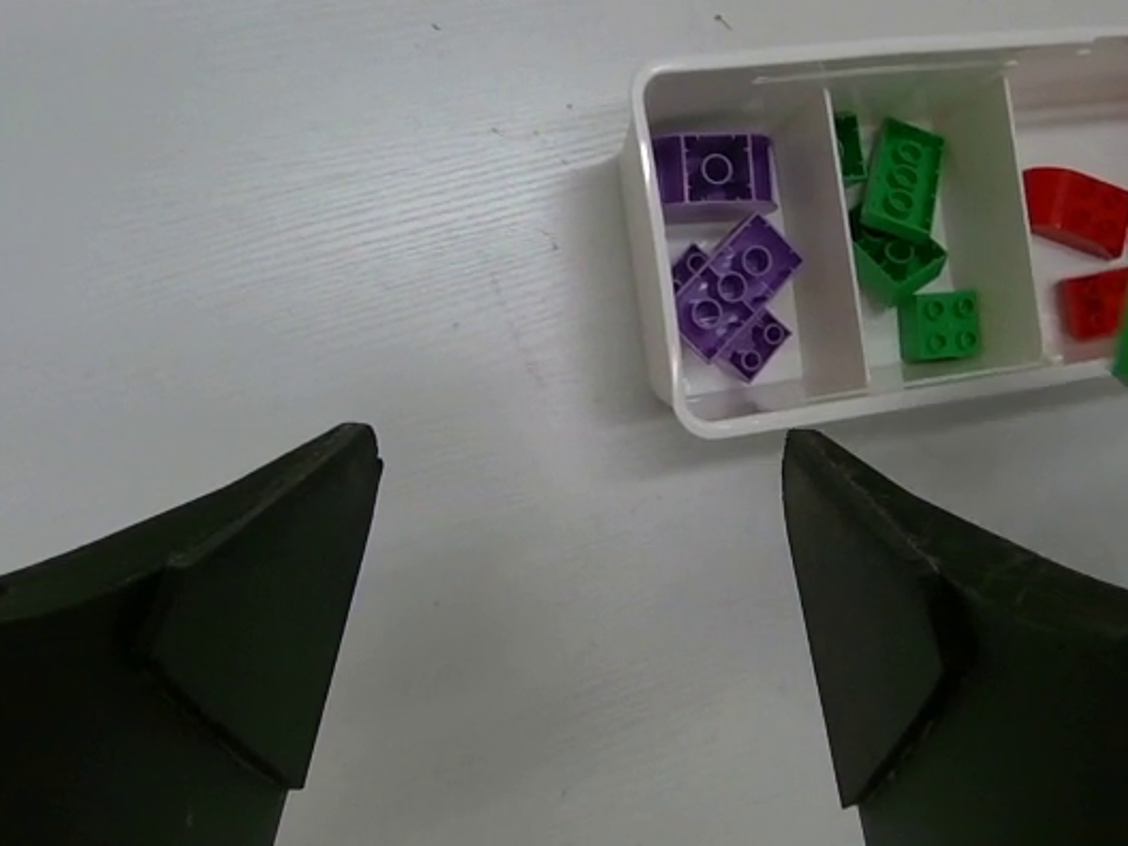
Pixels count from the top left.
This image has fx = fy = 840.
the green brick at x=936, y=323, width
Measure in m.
0.038 meters

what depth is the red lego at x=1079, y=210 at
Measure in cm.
42.3 centimeters

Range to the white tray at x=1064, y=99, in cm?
43.3 centimeters

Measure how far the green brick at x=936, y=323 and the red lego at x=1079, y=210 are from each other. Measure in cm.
10.2 centimeters

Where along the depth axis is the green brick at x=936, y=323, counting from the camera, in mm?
403 millimeters

